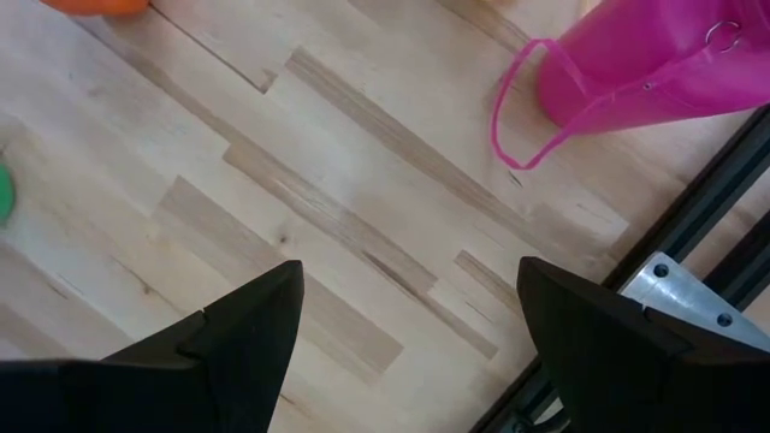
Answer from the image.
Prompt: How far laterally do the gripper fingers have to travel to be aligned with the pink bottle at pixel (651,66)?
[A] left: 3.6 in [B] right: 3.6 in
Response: B

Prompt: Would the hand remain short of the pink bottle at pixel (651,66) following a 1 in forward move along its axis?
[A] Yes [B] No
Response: A

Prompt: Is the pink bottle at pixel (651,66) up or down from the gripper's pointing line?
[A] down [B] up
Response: B

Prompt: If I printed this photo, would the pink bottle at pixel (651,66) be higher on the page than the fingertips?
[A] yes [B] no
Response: A

